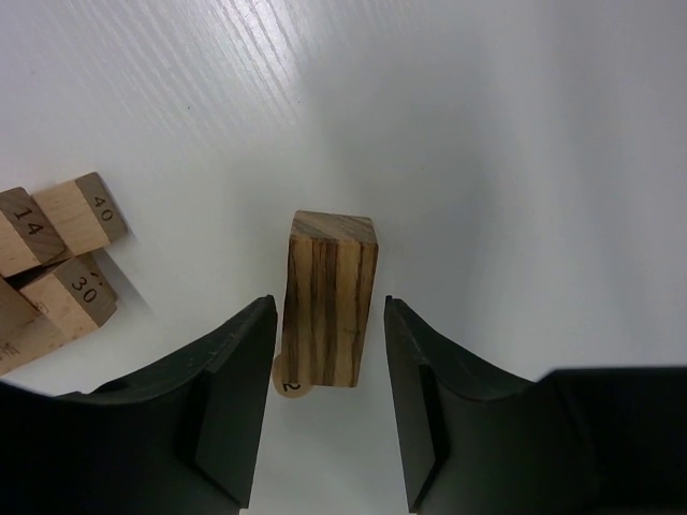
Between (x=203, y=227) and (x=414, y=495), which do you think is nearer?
(x=414, y=495)

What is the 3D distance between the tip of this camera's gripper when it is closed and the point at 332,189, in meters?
0.04

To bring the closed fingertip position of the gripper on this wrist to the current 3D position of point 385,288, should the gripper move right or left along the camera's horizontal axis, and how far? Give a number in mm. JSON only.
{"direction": "right", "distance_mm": 23}

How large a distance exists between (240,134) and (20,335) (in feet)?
0.34

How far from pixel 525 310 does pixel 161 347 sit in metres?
0.16

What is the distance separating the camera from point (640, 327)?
0.19 metres

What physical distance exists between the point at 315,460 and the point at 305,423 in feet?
0.08

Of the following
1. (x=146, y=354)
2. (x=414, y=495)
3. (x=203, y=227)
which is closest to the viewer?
(x=414, y=495)

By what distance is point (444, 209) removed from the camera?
0.532 feet

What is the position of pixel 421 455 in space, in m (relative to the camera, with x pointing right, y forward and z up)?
(0.015, 0.084, -0.040)

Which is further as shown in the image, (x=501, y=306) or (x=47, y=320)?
(x=501, y=306)

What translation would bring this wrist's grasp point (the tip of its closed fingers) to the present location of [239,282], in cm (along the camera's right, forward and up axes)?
(-3.7, 2.3, 0.8)

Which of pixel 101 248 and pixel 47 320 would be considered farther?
pixel 101 248

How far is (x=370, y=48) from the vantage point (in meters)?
0.14

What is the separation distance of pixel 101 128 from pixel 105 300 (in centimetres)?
6.2

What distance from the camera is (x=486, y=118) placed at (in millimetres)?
149

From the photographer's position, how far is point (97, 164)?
15.2 centimetres

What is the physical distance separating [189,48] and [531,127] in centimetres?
12.1

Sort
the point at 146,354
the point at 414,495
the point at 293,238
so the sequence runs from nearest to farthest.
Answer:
the point at 414,495 → the point at 293,238 → the point at 146,354

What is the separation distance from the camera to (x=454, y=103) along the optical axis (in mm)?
147

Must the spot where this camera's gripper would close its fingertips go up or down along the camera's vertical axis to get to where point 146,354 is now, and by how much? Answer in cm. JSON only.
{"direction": "down", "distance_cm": 2.4}

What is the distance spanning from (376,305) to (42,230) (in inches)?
4.89

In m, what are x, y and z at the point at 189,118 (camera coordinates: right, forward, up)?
(-0.055, 0.146, 0.049)

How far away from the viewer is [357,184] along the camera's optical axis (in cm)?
15.7

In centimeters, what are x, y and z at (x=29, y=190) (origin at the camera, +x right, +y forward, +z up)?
(-11.8, 15.4, 2.5)

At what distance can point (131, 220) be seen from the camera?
16.0 cm

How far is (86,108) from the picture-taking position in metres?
0.14
